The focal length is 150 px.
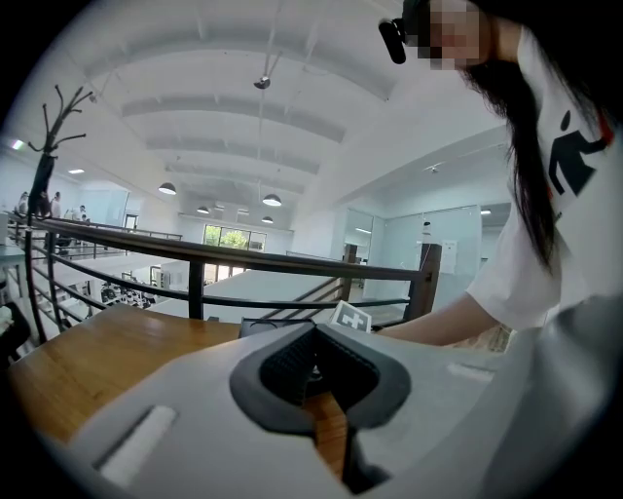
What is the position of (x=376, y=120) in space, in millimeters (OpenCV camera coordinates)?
(977, -2018, 1732)

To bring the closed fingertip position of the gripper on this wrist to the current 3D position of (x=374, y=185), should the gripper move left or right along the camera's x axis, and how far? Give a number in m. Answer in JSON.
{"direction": "right", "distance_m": 0.893}

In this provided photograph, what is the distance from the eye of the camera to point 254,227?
5194mm

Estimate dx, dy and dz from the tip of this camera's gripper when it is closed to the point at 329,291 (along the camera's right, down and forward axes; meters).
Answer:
(0.258, 0.617, 2.207)

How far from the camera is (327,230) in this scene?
3.519 m

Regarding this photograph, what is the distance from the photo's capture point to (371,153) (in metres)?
1.866

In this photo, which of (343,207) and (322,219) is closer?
(343,207)

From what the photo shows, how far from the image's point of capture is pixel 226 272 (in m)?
5.398

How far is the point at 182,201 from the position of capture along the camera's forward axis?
4418 mm

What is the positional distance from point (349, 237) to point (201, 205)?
5637 mm

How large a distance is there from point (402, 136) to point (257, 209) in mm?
4921

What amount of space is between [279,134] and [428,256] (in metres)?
3.515

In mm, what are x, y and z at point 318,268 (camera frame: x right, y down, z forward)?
(27, 85, 687)

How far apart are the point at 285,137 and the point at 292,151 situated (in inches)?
19.03

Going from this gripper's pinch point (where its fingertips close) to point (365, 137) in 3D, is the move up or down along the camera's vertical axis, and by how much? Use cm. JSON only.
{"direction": "up", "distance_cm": 190.3}

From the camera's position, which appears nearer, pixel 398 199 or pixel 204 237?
pixel 398 199

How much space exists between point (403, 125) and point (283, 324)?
89.15 inches

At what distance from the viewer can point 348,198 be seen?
8.658ft

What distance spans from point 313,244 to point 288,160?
7.949 feet

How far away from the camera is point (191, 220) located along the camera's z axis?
475.5 cm

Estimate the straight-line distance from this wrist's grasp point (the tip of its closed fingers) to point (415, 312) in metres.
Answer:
1.473

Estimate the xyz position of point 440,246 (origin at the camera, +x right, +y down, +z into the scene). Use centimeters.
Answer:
(113.8, -4.0, 107.4)

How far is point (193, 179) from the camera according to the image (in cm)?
411.0

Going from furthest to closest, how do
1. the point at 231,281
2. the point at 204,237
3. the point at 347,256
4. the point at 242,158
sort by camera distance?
the point at 204,237, the point at 242,158, the point at 347,256, the point at 231,281

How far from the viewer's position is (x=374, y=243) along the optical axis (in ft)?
12.503

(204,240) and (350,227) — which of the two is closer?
(350,227)

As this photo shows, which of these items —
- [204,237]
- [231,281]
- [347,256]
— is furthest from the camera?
[204,237]
